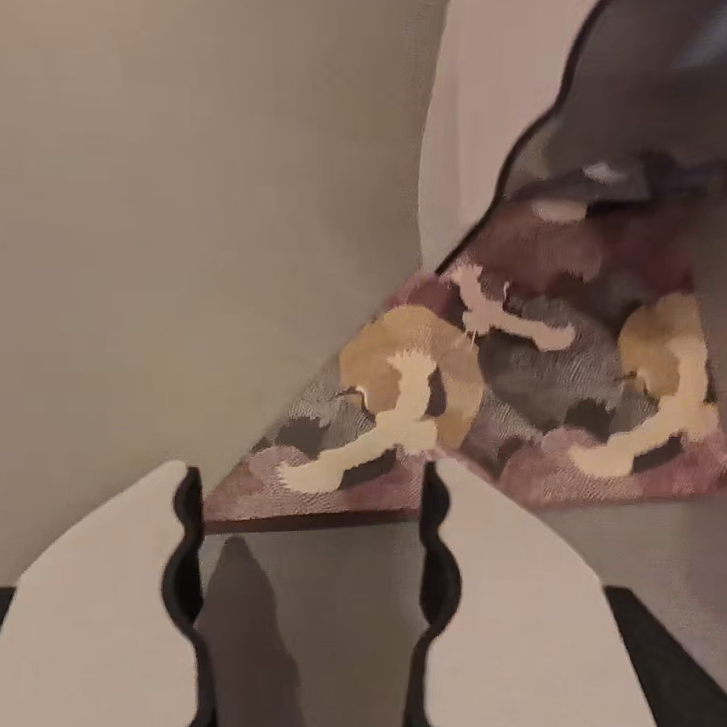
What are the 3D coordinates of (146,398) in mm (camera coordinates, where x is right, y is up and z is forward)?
(-63, -12, 178)

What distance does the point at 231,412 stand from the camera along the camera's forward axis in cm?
17.9

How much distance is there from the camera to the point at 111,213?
0.201 m

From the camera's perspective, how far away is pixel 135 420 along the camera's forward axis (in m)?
0.175

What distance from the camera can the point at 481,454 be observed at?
7.09 inches

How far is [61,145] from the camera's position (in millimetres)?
209

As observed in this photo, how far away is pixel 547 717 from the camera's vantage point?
0.217 feet

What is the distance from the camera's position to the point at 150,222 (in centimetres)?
20.1

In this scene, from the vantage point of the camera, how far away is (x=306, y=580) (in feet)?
0.528

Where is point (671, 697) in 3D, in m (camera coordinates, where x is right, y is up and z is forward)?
(0.036, -0.040, 0.070)

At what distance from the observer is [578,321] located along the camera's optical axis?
0.654 feet

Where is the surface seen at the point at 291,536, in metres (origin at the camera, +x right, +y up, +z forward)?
(-0.021, -0.049, 0.166)
